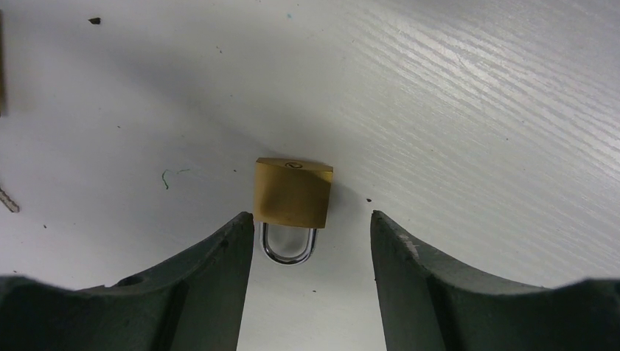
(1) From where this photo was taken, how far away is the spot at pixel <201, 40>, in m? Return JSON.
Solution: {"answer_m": 0.144}
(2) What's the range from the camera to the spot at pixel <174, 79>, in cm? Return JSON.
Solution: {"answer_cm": 15.0}
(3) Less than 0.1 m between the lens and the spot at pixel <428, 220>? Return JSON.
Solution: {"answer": false}
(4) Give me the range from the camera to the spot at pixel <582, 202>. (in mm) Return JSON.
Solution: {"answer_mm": 155}
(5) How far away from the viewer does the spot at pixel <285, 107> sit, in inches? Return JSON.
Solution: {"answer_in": 5.9}
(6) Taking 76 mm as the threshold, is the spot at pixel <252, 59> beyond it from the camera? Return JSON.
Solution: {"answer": true}
